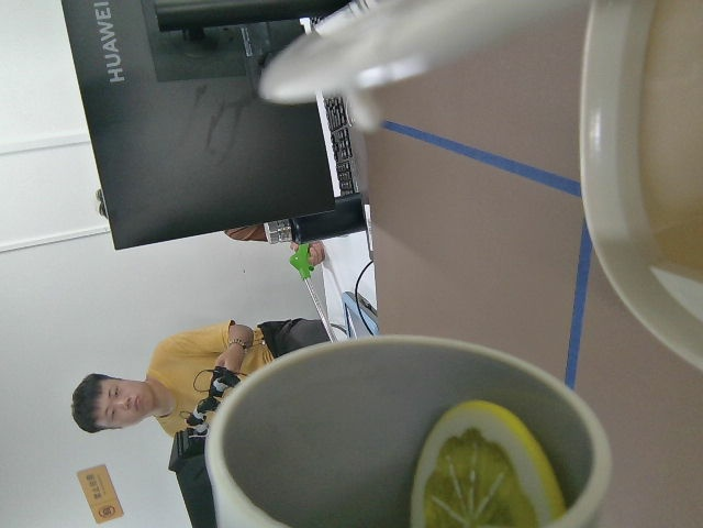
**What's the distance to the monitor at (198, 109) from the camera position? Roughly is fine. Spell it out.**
Seventy centimetres.

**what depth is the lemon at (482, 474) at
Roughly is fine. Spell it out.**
Thirteen centimetres.

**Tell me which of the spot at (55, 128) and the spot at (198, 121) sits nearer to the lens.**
The spot at (198, 121).

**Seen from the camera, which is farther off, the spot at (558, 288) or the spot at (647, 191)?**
The spot at (558, 288).

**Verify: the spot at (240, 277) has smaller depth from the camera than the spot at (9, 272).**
No.

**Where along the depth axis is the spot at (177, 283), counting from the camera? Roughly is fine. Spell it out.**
Two hundred sixty-six centimetres.

